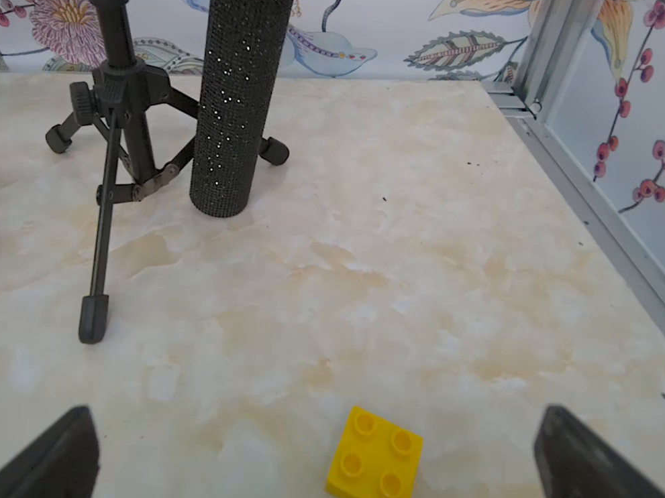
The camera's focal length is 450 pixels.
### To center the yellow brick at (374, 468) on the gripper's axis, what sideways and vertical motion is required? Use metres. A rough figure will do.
0.02 metres to the right, 0.09 metres down

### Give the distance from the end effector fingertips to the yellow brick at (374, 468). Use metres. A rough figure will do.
0.11 metres

